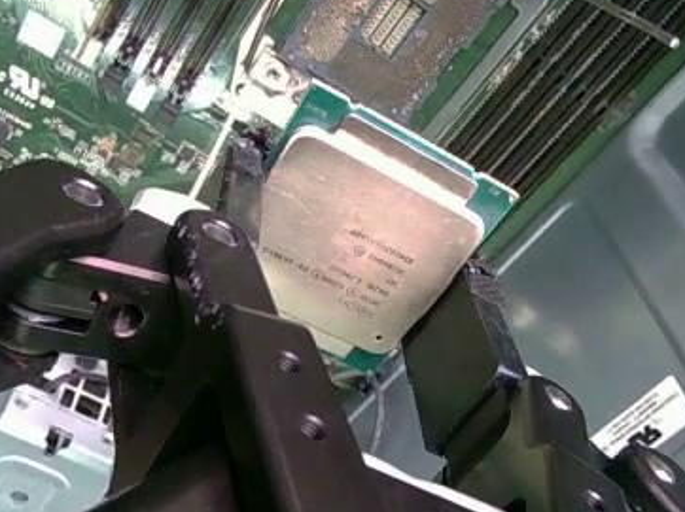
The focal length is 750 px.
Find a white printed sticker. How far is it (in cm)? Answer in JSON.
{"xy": [665, 410], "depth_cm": 19.5}
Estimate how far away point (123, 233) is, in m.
0.113
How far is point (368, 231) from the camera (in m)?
0.144
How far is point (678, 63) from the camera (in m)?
0.251
